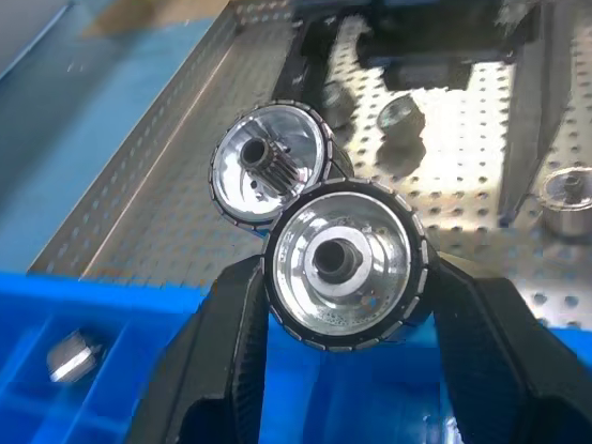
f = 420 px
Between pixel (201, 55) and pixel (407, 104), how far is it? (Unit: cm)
roughly 28.2 centimeters
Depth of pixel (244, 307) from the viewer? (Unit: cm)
roughly 8.1 centimeters
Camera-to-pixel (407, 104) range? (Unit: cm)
roughly 32.2 centimeters
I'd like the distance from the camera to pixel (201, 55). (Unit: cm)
roughly 49.5 centimeters
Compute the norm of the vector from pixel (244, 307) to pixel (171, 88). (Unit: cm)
roughly 42.0 centimeters
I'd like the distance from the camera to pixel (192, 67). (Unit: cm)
roughly 47.9 centimeters
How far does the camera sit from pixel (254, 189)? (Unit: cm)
roughly 12.6 centimeters
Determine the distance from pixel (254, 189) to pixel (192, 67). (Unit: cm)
roughly 40.3 centimeters
